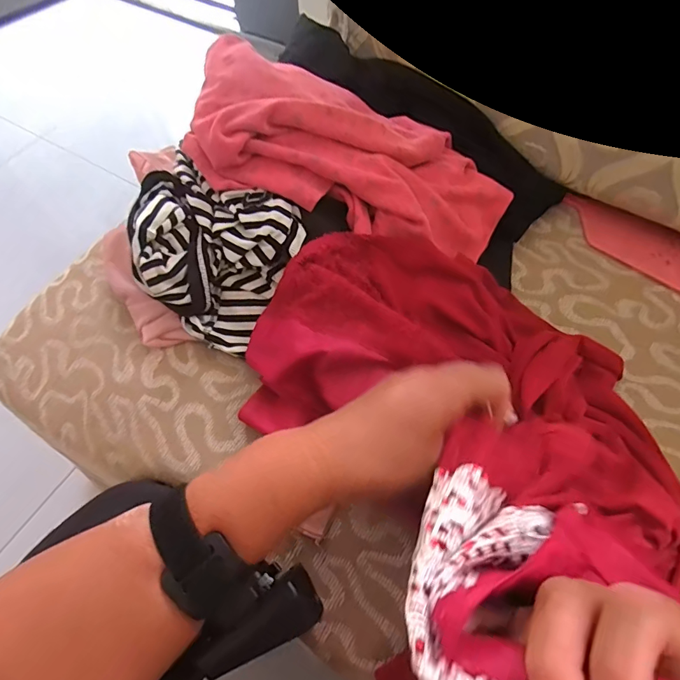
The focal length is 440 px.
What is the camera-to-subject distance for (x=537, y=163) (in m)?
0.491

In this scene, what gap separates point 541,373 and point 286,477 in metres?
0.230

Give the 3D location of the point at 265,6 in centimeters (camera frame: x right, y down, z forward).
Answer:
(-23.0, -102.6, 136.2)

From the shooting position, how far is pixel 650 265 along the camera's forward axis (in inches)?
18.54

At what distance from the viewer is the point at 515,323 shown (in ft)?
1.335

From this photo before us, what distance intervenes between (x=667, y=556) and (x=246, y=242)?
0.392 metres

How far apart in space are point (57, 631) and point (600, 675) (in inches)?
9.01

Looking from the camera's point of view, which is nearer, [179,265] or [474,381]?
[474,381]

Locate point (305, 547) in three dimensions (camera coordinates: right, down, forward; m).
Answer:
(-0.027, 0.162, 0.347)

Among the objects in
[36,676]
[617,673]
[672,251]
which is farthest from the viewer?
[672,251]

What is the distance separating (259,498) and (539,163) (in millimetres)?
461

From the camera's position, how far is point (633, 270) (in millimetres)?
470

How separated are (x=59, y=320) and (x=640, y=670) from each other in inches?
21.40

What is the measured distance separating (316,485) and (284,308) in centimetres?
18.0

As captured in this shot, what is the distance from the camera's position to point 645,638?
15.0 cm

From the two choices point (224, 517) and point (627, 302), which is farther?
point (627, 302)

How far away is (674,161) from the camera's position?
16.73 inches

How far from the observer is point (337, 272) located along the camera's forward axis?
369 mm

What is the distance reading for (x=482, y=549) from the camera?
0.686ft

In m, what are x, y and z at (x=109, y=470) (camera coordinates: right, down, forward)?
(-0.213, 0.120, 0.410)

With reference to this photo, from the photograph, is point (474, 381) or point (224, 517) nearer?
point (224, 517)

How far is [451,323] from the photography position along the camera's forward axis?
0.400 metres

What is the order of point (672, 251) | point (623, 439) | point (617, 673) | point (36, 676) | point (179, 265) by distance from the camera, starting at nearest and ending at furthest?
point (617, 673) < point (36, 676) < point (623, 439) < point (179, 265) < point (672, 251)
